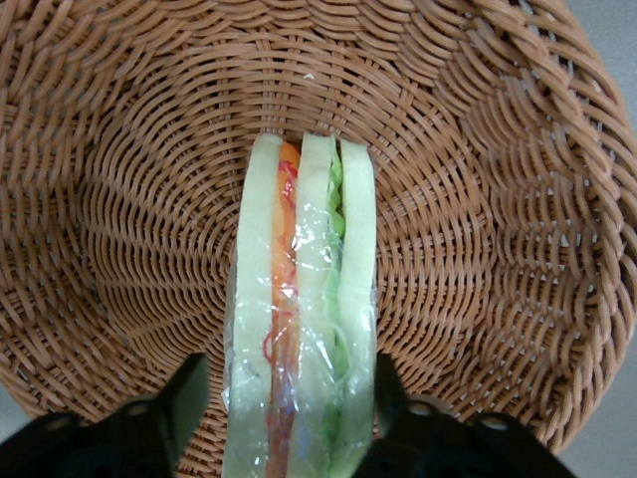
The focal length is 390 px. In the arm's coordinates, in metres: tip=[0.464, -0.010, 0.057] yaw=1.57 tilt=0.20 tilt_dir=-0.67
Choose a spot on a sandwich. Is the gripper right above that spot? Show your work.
Sandwich: at (304, 319)
Going straight down, the gripper lands at: (292, 367)
Error right in the picture ≈ 0.010 m
Error up in the picture ≈ 0.039 m
Picture right, in the arm's axes = (cos(yaw), sin(yaw)) = (cos(1.57), sin(1.57)) = (0.001, 1.000)
Picture up, in the arm's axes = (-sin(yaw), cos(yaw)) = (-1.000, 0.001)
Move = error right × picture right + error up × picture up = 0.010 × (0.001, 1.000) + 0.039 × (-1.000, 0.001) = (-0.039, 0.010) m
Target = tip + move = (0.464, -0.010) + (-0.039, 0.010) = (0.425, 0.000) m
Length of the move = √((-0.039)² + 0.010²) = 0.040 m
Lined up (within 0.02 m)? 0.040 ≥ 0.02, so no
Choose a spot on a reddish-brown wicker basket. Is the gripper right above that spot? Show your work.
Reddish-brown wicker basket: at (129, 199)
Going straight down, the gripper lands at: (292, 367)
Error right in the picture ≈ -0.091 m
Error up in the picture ≈ 0.061 m
Picture right, in the arm's axes = (cos(yaw), sin(yaw)) = (cos(1.57), sin(1.57)) = (0.001, 1.000)
Picture up, in the arm's axes = (-sin(yaw), cos(yaw)) = (-1.000, 0.001)
Move = error right × picture right + error up × picture up = -0.091 × (0.001, 1.000) + 0.061 × (-1.000, 0.001) = (-0.061, -0.091) m
Target = tip + move = (0.464, -0.010) + (-0.061, -0.091) = (0.403, -0.101) m
Length of the move = √((-0.061)² + (-0.091)²) = 0.110 m
Lined up (within 0.02 m)? 0.110 ≥ 0.02, so no
